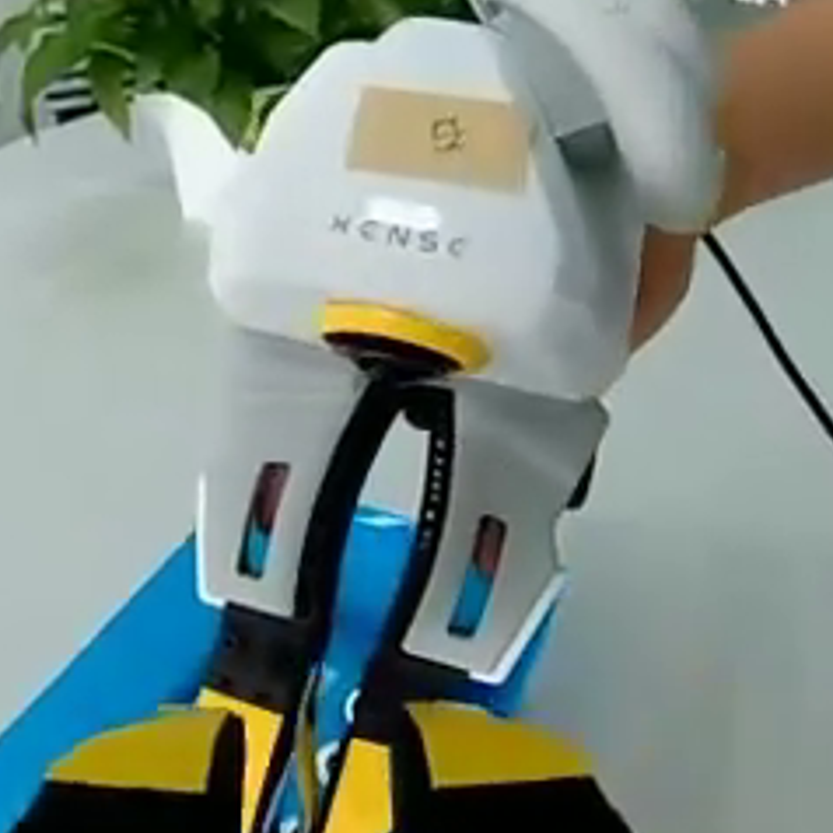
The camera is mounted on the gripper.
So how long's the tan label in centimetres?
Answer: approximately 2.5cm
In this picture, how far from the camera is the tan label in centimetres?
Answer: approximately 9.7cm
